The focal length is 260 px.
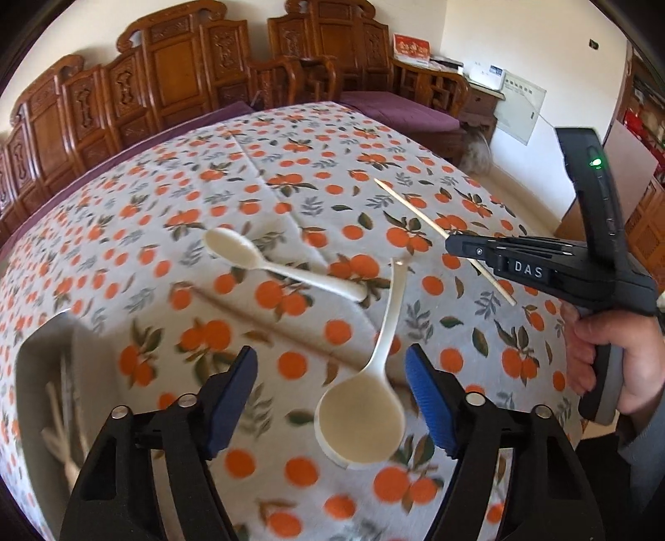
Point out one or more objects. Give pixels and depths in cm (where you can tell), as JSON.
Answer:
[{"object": "open grey box", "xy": [42, 375]}, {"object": "large white ladle", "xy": [360, 420], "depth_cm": 13.2}, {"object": "smaller white spoon", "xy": [258, 258], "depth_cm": 22.0}, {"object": "orange-print tablecloth", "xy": [291, 167], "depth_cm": 32.4}, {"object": "dark chopstick", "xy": [269, 329], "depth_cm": 18.5}]

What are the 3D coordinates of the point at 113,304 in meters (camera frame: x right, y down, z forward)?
(-0.219, 0.022, 0.186)

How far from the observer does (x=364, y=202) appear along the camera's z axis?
28.1cm

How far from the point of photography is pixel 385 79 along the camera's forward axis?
1094 millimetres

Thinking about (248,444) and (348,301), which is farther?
(348,301)

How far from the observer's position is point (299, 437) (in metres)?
0.14

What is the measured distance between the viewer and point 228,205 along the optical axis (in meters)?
0.27

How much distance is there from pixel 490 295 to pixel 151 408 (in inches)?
12.07

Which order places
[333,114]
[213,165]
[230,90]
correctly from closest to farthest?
1. [213,165]
2. [333,114]
3. [230,90]

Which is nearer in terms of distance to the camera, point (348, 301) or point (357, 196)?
point (348, 301)

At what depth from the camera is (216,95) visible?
82.1cm

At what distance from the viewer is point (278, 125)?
0.43m

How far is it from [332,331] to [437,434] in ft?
0.39

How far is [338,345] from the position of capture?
180 millimetres

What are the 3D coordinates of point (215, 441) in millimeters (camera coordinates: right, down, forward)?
(-37, 50, 63)

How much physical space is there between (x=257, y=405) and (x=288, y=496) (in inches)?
2.58

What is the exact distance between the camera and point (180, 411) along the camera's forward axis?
65 mm

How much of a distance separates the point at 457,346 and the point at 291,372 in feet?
0.42
